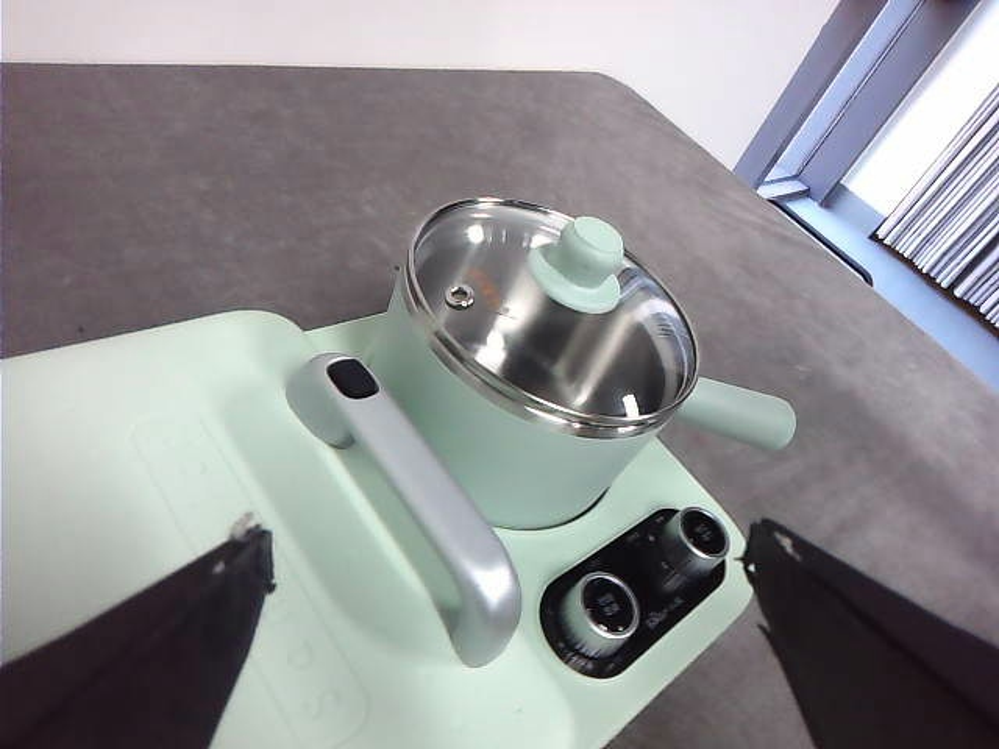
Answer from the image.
Centering the tool tip on the chrome handle seen at <414, 500> calls for a sideways translation of 0.038 m left.
Measured along the approach axis, the fingertips are short of the chrome handle seen at <414, 500> by 0.130 m.
